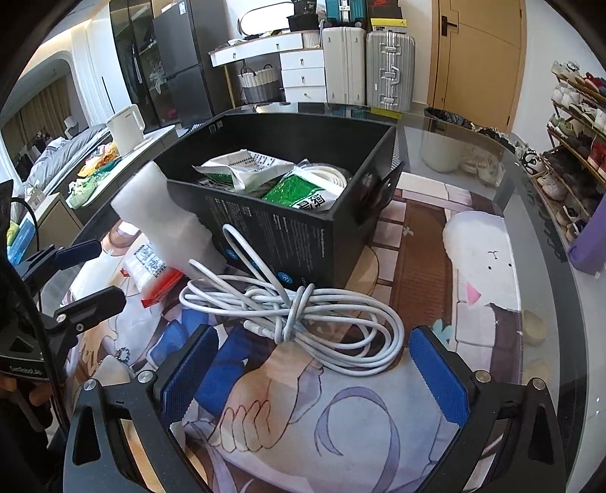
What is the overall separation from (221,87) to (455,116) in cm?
197.9

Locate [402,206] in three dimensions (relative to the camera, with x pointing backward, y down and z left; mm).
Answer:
(-195, -50, -79)

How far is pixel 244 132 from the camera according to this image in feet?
0.67

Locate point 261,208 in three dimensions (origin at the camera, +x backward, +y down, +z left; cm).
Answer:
(-9.6, -2.3, 2.3)

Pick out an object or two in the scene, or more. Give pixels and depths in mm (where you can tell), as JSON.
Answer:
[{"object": "coiled white cable", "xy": [303, 318]}, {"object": "red-edged white packet", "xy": [151, 269], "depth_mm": 141}, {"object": "white foam block", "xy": [166, 224], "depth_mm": 113}, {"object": "glass table", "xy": [537, 197]}, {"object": "black box", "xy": [303, 227], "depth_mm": 94}]

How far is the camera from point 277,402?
0.359 ft

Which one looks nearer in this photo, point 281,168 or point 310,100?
point 281,168

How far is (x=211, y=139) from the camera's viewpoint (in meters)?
0.20

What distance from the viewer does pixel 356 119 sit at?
5.97 inches

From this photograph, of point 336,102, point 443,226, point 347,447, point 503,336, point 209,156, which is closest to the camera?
point 347,447

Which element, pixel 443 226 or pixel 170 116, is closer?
pixel 443 226

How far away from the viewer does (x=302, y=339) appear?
0.11 m

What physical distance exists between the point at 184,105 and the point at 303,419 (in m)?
2.62

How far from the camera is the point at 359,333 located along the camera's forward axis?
131mm

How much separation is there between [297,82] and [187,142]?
1.80 meters

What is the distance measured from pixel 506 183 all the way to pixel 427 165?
180mm

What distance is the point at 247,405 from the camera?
108 millimetres

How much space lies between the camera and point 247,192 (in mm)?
160
